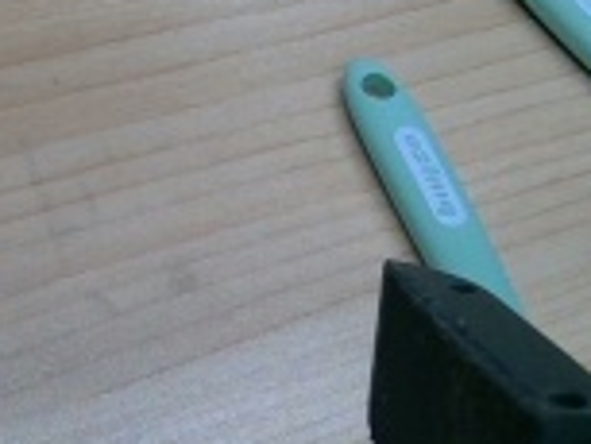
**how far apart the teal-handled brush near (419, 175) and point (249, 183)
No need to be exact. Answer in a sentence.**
The segment joining the teal-handled brush near (419, 175) and point (249, 183) has a length of 3 centimetres.

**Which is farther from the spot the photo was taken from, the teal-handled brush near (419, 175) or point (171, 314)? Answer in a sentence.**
Ranking the teal-handled brush near (419, 175) and point (171, 314) by depth, the farther comes out as the teal-handled brush near (419, 175).

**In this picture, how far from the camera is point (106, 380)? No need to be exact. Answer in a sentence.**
Point (106, 380) sits 14 centimetres from the camera.

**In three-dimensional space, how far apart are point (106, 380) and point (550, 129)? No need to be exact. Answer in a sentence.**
The straight-line distance between point (106, 380) and point (550, 129) is 12 centimetres.

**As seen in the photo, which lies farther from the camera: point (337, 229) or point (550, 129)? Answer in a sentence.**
For point (337, 229) versus point (550, 129), the deeper object is point (550, 129).

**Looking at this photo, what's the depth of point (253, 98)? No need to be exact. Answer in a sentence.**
The z-distance from the camera to point (253, 98) is 19 centimetres.

